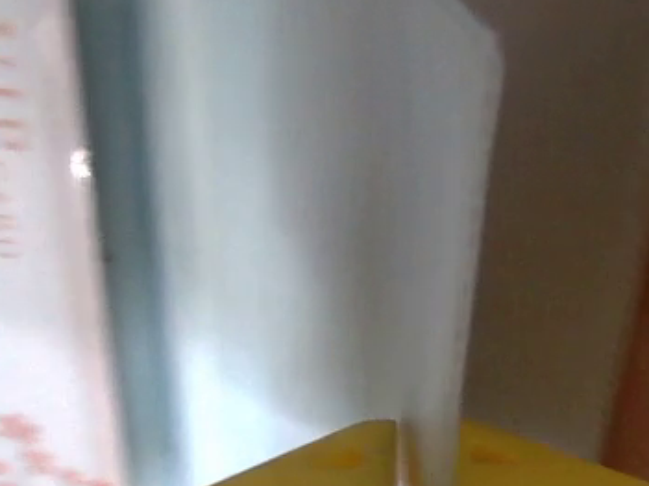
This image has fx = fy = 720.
- Estimate the true distance between pixel (241, 154) and pixel (30, 224).
- 2.8 centimetres.
- Has pixel (30, 224) got more than 20 centimetres of space between it and the camera?
- No.
- Please tell me the depth of pixel (500, 466) as seen from the camera.
- 7.7 centimetres.
- Could you estimate how far pixel (241, 154) is from the camera?
- 9.1 centimetres.
- Tell me how far it is between pixel (404, 246) and pixel (487, 100).
- 2.2 centimetres.
